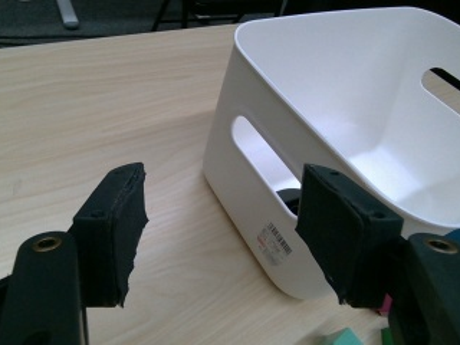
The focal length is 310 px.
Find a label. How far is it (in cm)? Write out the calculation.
Pixel: (276, 249)
Edge pixels: (261, 230), (282, 259)
Size in the image = √((282 - 261)² + (259 - 230)²) = 36 px
Actual size ≈ 2.6 cm
Depth = focal length · actual size / size in the image = 310 · 2.6 / 36 = 22.4 cm
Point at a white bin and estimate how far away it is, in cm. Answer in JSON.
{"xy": [327, 104], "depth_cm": 36.8}
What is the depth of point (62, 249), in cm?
6.6
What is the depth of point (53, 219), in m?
0.262
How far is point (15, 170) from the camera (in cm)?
28.4
